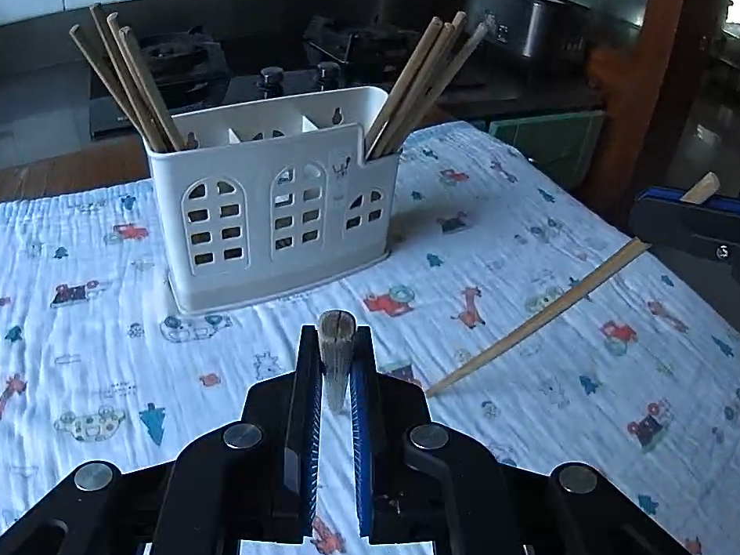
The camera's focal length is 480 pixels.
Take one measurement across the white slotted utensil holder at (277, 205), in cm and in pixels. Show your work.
Physical size ≈ 15.4 cm
Opposite edges: (263, 100), (295, 290)
Size in pixels = √((295 − 263)² + (290 − 100)²) = 193 px
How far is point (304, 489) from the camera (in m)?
0.072
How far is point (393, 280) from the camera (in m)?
0.417
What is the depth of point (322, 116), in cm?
39.2
